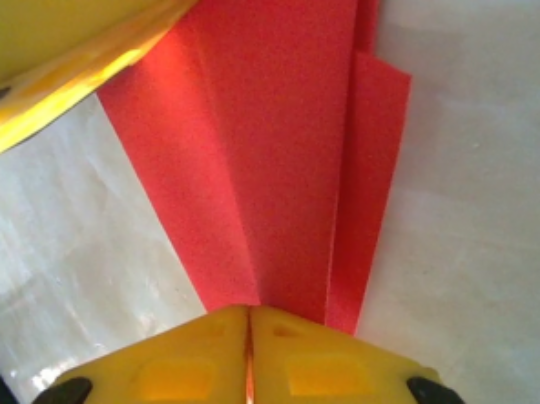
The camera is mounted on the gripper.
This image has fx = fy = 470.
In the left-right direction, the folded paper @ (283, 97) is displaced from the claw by 0.005m right.
